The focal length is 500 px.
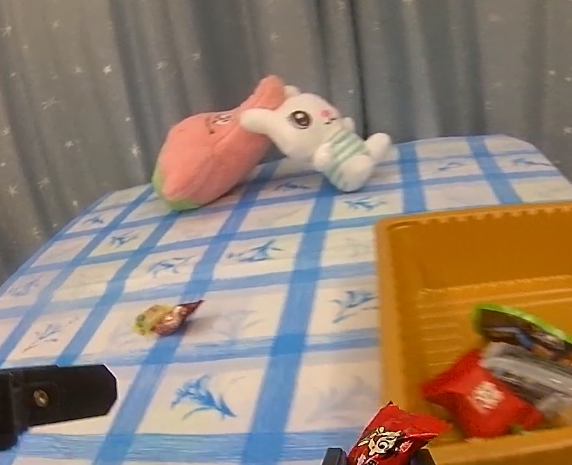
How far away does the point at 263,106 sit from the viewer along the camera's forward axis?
0.672 meters

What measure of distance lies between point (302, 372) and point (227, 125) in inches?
17.05

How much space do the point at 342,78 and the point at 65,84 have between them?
54.5 centimetres

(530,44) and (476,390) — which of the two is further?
(530,44)

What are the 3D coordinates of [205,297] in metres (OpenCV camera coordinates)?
(-0.080, 0.062, 0.499)

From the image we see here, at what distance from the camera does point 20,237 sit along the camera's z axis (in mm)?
1105

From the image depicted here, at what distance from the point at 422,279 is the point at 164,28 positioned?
709 millimetres

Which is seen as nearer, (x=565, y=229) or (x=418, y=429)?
(x=418, y=429)

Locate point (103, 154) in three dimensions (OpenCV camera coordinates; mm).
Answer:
(-375, -170, 996)

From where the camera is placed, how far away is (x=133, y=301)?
52.9 cm

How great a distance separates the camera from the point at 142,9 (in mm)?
858

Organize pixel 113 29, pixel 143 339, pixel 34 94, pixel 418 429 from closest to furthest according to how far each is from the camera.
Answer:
1. pixel 418 429
2. pixel 143 339
3. pixel 113 29
4. pixel 34 94

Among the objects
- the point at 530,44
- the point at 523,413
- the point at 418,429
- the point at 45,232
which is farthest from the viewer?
the point at 45,232

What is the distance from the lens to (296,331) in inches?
16.35

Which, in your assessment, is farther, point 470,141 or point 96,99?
point 96,99

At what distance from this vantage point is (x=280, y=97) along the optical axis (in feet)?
2.219

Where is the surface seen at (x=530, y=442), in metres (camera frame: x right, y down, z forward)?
(0.105, 0.089, 0.189)

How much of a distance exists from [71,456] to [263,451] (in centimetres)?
15.7

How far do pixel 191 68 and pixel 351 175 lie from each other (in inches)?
17.68

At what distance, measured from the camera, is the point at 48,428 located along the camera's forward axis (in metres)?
0.371

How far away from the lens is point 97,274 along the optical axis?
615 millimetres

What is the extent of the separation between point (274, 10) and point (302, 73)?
12.0 cm

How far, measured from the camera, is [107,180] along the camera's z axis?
3.338 feet
